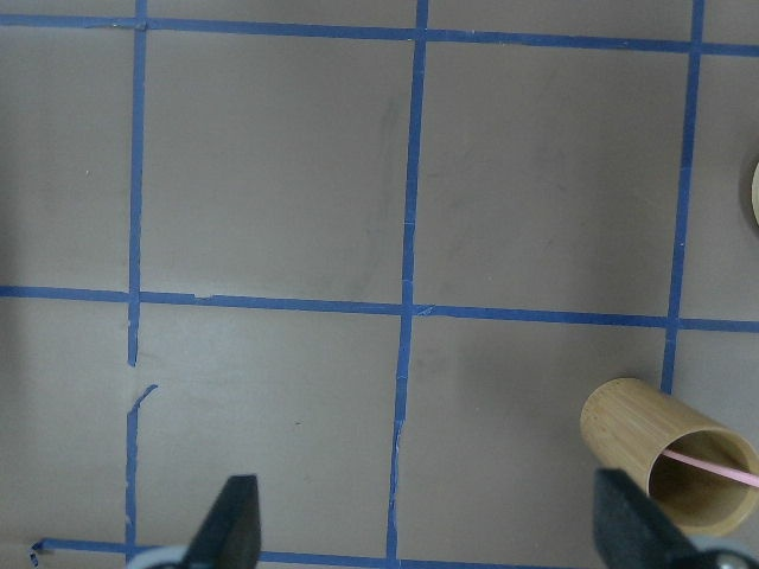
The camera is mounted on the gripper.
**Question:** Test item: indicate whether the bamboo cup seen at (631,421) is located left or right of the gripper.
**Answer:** right

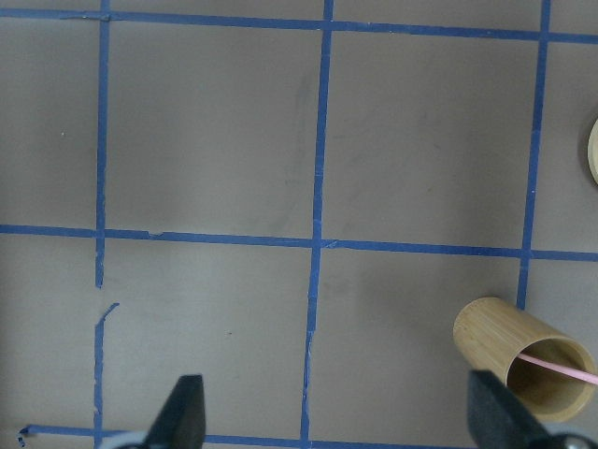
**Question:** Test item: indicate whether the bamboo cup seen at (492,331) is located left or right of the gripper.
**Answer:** right

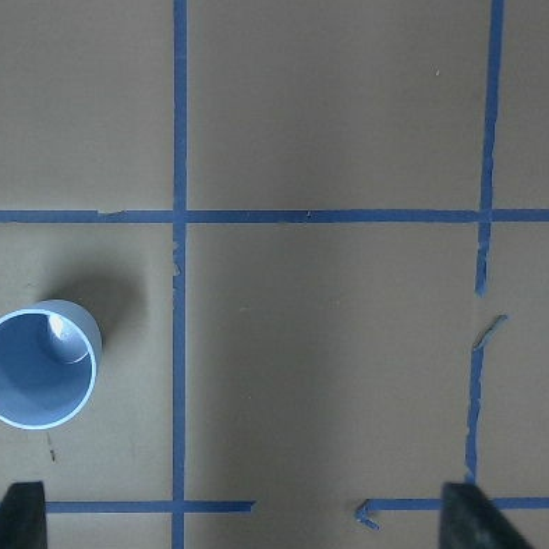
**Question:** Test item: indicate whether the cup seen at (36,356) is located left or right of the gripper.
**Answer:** left

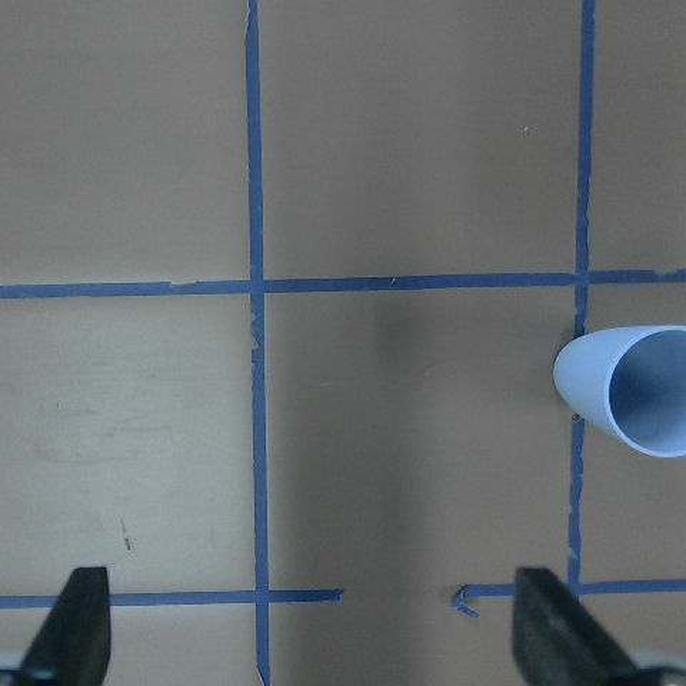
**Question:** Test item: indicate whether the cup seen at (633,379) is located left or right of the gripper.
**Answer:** right

